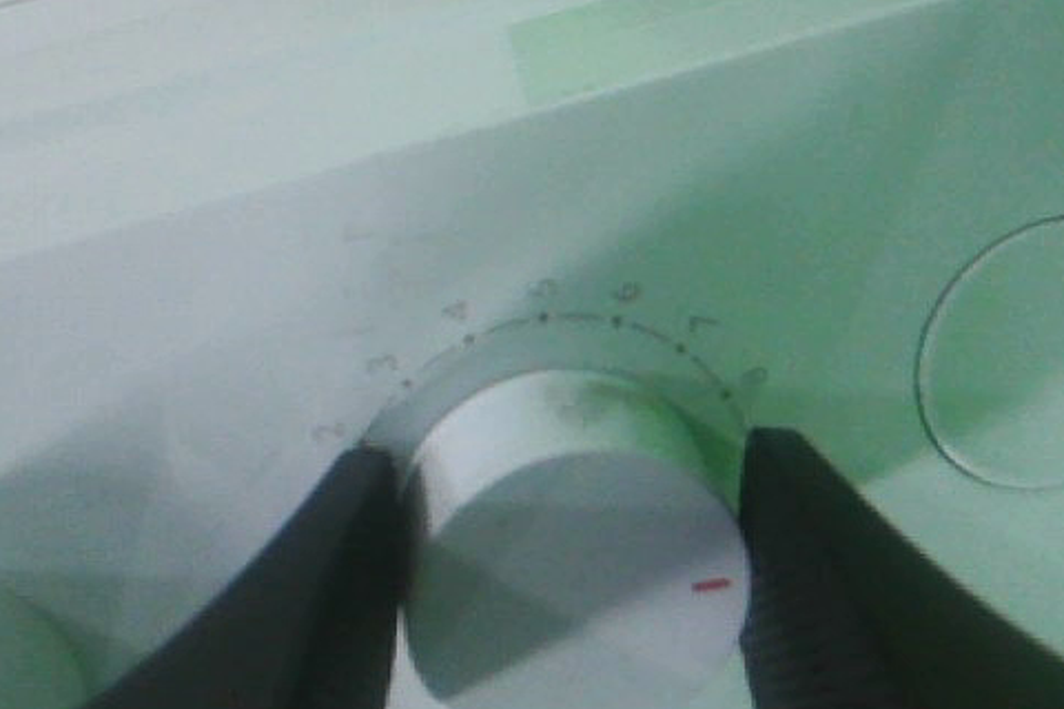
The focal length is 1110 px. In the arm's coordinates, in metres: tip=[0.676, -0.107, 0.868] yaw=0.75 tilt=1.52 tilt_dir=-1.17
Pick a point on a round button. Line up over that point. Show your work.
Round button: at (1054, 348)
Spot straight below the gripper: (549, 527)
Offset right in the picture ≈ -0.009 m (as if seen from straight overhead; perspective puts the point's pixel right of the landing spot)
Offset up in the picture ≈ -0.008 m (as if seen from straight overhead; perspective puts the point's pixel above the landing spot)
Picture right, in the arm's axes = (cos(yaw), sin(yaw)) = (cos(0.75), sin(0.75)) = (0.732, 0.682)
Picture up, in the arm's axes = (-sin(yaw), cos(yaw)) = (-0.682, 0.732)
Move = offset right × picture right + offset up × picture up = -0.009 × (0.732, 0.682) + (-0.008) × (-0.682, 0.732) = (-0.001, -0.012) m
Target = tip + move = (0.676, -0.107) + (-0.001, -0.012) = (0.675, -0.119) m
Distance to move = √((-0.001)² + (-0.012)²) = 0.012 m
Lined up to begin with (within 0.02 m)? 0.012 < 0.02, so yes
